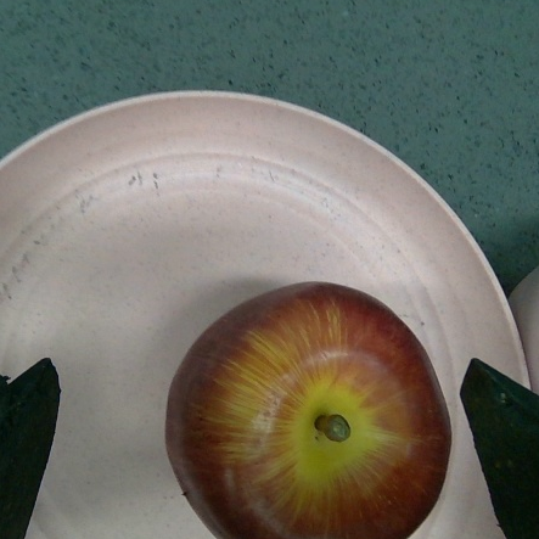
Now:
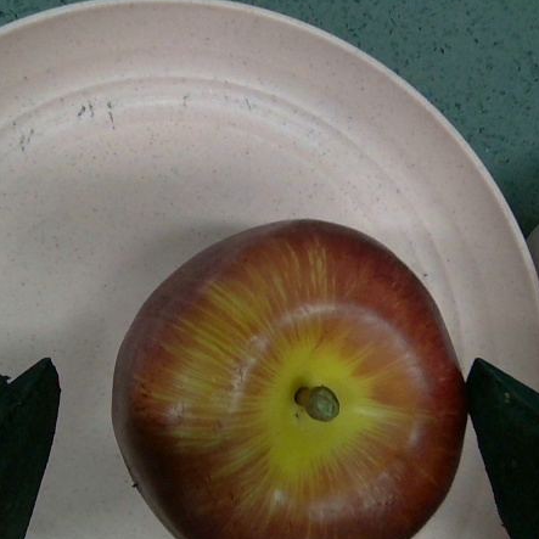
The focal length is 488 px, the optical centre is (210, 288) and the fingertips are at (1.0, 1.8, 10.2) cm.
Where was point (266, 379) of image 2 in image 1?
[295, 407]
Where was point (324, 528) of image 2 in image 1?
[338, 526]
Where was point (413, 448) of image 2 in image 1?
[407, 465]
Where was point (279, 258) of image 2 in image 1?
[304, 315]
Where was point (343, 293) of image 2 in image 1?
[353, 343]
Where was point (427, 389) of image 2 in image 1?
[418, 419]
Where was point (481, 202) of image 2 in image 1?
[468, 263]
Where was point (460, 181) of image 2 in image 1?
[450, 245]
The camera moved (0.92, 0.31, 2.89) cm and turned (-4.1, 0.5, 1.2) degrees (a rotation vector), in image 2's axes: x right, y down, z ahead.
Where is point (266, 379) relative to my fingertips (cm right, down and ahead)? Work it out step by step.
In image 1: (295, 407)
Lens distortion: small
With the camera's turn undone = (295, 407) rotated by (4.1, -0.5, -1.2) degrees = (291, 369)
Disparity in x = 291 - 266 = 25 px
Pixels from centre = 291 - 210 = 81 px
Depth = (focal length · move right - pixels from centre · move ahead) / disparity = (488 · 0.92 - 81 · 2.89) / 25 = (448.96 - 234.09) / 25 = 214.87 / 25 = 8.6 cm
Right of the camera = (x - centre x) · depth / focal length = (266 - 210) · 8.6 / 488 = 1.0 cm
Down from the camera = (y - centre y) · depth / focal length = (379 - 288) · 8.6 / 488 = 1.6 cm
Offset = (right, down, depth) - fingertips = (1.0, 1.6, 8.6) - (1.0, 1.8, 10.2) = (0.0, -0.2, -1.6) cm
Would closing now pinch that exact spot? maybe
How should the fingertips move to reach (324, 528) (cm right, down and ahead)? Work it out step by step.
In image 1: (338, 526)
Lens distortion: small
With the camera's turn undone = (338, 526) rotated by (4.1, -0.5, -1.2) degrees = (334, 481)
Disparity in y = 481 - 528 = -47 px
Pixels from centre = 481 - 288 = 193 px
Depth = (focal length · move down - pixels from centre · move ahead) / disparity = (488 · 0.31 - 193 · 2.89) / (-47) = (151.28 - 557.77) / (-47) = -406.49 / (-47) = 8.6 cm
Right of the camera = (x - centre x) · depth / focal length = (324 - 210) · 8.6 / 488 = 2.0 cm
Down from the camera = (y - centre y) · depth / focal length = (528 - 288) · 8.6 / 488 = 4.2 cm
Offset = (right, down, depth) - fingertips = (2.0, 4.2, 8.6) - (1.0, 1.8, 10.2) = (1.0, 2.4, -1.6) cm
Would closing now pinch that exact spot? maybe
